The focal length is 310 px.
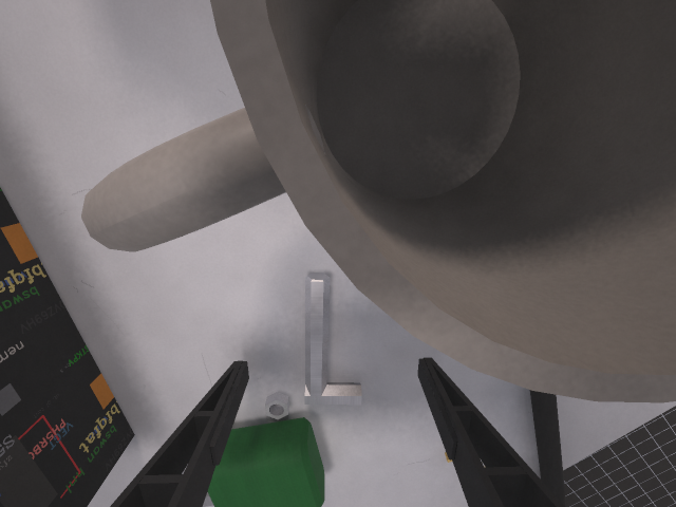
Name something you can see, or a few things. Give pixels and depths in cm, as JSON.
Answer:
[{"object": "mug", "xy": [474, 152], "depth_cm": 10.4}, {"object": "plug", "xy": [269, 468], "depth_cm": 12.7}, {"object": "pen", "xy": [548, 442], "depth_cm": 14.2}, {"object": "nut", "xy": [277, 410], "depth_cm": 14.1}, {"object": "hex key", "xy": [320, 348], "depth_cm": 12.3}]

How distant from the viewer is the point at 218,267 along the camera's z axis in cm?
12.0

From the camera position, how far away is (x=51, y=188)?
108mm

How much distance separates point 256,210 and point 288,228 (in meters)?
0.013

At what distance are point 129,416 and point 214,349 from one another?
5.6 cm

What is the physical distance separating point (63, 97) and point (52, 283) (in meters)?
0.067

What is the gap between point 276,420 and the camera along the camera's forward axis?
14.6cm

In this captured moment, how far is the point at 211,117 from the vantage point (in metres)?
0.102

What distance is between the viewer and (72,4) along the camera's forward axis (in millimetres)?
91

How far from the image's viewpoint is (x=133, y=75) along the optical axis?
9.8cm

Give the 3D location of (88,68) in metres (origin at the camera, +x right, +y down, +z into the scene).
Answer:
(-0.077, -0.057, 0.097)

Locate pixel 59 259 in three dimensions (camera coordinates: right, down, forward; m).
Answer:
(-0.104, 0.002, 0.117)

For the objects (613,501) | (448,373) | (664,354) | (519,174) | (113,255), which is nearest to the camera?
(664,354)

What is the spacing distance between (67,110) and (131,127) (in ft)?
0.065

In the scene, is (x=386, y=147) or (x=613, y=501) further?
(x=613, y=501)

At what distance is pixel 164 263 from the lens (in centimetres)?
11.9

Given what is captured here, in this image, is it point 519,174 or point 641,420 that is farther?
point 641,420

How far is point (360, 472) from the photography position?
6.23 inches
